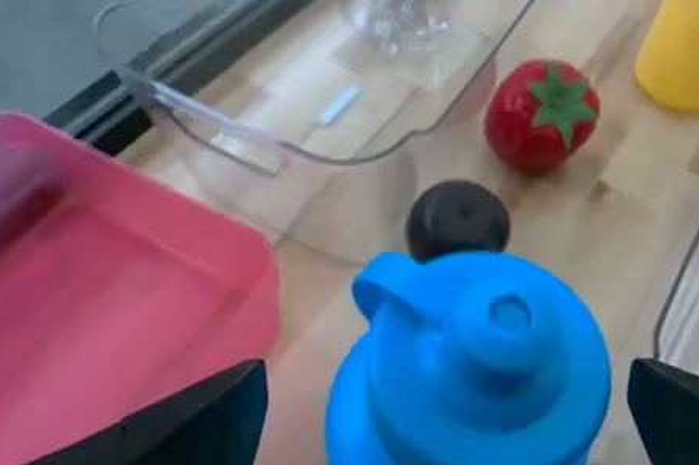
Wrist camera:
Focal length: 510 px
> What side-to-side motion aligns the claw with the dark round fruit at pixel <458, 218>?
1.7cm right
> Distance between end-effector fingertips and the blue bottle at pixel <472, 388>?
2.5cm
